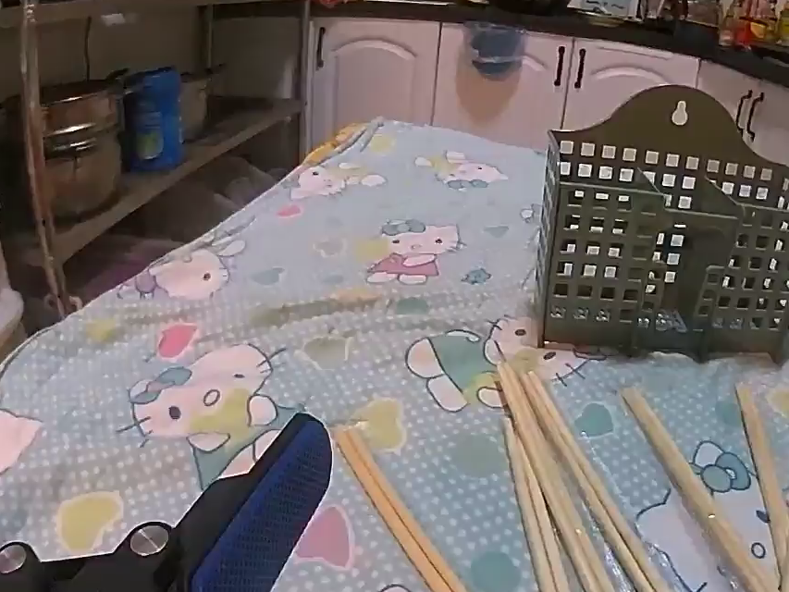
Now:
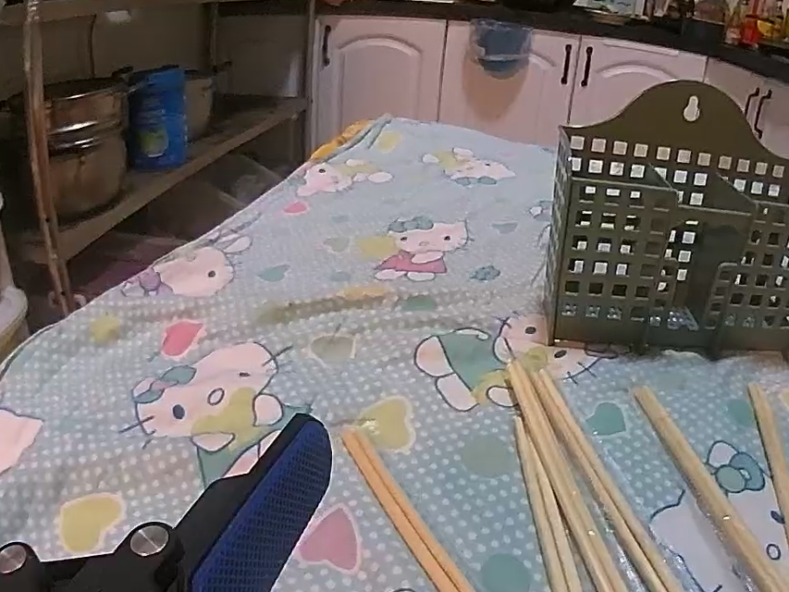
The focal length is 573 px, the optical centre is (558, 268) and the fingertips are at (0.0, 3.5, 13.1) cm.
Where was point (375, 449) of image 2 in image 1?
[367, 449]
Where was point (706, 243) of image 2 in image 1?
[694, 246]
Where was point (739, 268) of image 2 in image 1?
[727, 271]
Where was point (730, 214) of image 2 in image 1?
[717, 217]
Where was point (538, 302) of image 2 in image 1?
[528, 304]
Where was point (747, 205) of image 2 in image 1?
[735, 209]
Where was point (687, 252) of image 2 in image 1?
[676, 254]
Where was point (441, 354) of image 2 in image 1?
[432, 356]
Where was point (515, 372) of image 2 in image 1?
[505, 373]
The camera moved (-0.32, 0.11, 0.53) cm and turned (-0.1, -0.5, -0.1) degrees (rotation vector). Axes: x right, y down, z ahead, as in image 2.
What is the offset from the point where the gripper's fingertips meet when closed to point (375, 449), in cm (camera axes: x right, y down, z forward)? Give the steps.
Match in image 1: (367, 449)
Lens distortion: too large to triangulate
Depth ≈ 24.6 cm
Right of the camera ≈ -8.5 cm
Down from the camera ≈ 8.4 cm
Offset = (right, down, depth) - fingertips = (-8.5, 8.4, 24.6) - (0.0, 3.5, 13.1) = (-8.5, 4.9, 11.5) cm
Would the fingertips close on that exact spot? no
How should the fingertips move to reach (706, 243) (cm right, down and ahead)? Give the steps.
Match in image 1: (694, 246)
Lens distortion: small
Corrected for the turn = (694, 246) rotated by (0.1, 0.5, 0.1) degrees = (699, 245)
Shift in x = 699 - 706 = -7 px, too small to triangulate
Depth ≈ 33.3 cm
Right of the camera ≈ 8.8 cm
Down from the camera ≈ -1.5 cm
Offset = (right, down, depth) - fingertips = (8.8, -1.5, 33.3) - (0.0, 3.5, 13.1) = (8.8, -5.0, 20.2) cm
Would the fingertips close on that exact spot? no
